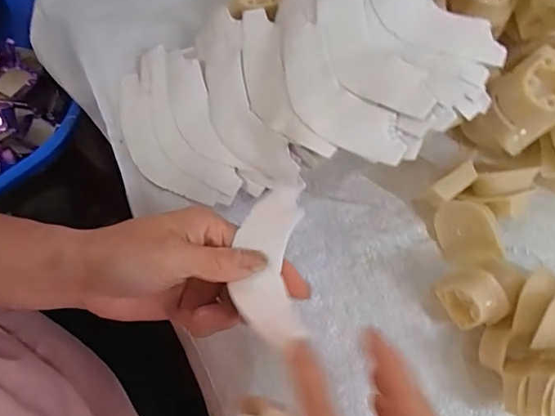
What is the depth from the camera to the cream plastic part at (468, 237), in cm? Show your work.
Edge pixels: (434, 233), (498, 233)
Actual size across the view ≈ 4.4 cm
Apparent size = 498 - 434 = 64 px
Focal length ≈ 480 px
Depth = focal length * actual size / apparent size = 480 * 4.4 / 64 = 33.0 cm
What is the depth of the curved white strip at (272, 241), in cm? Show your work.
Edge pixels: (275, 189), (279, 349)
Actual size across the view ≈ 9.1 cm
Apparent size = sqrt((279 - 275)^2 + (349 - 189)^2) = 160 px
Depth = focal length * actual size / apparent size = 480 * 9.1 / 160 = 27.3 cm
